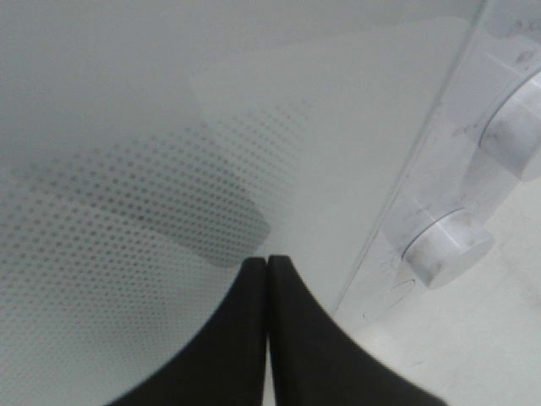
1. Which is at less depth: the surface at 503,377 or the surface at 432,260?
The surface at 432,260.
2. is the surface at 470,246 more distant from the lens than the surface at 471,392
No.
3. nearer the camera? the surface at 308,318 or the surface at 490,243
The surface at 308,318.
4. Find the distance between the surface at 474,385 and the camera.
271 millimetres.
